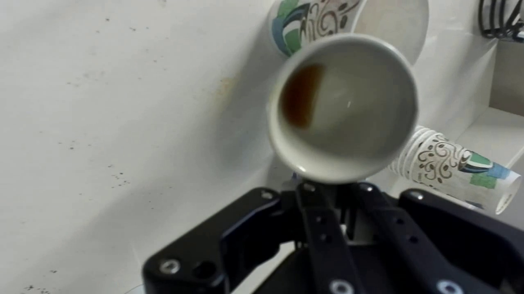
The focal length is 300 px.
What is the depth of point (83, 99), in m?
0.22
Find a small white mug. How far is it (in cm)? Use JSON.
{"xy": [339, 149], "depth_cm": 15.6}
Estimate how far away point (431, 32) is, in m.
0.43
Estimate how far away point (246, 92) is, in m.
0.30
